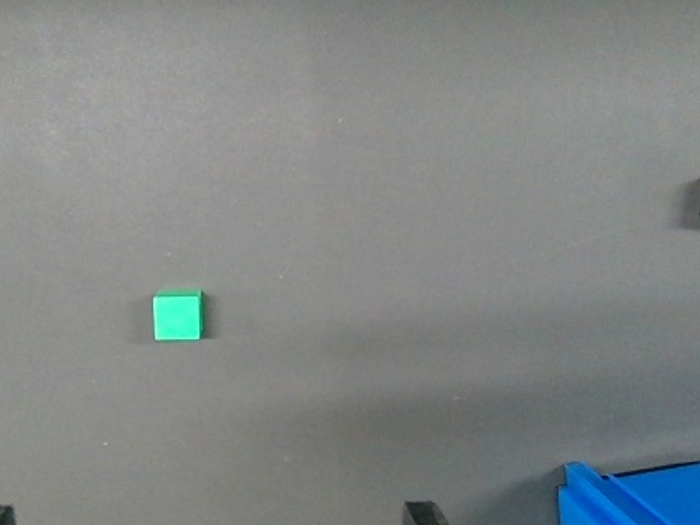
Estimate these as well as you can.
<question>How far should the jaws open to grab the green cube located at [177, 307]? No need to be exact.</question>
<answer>0.04 m.</answer>
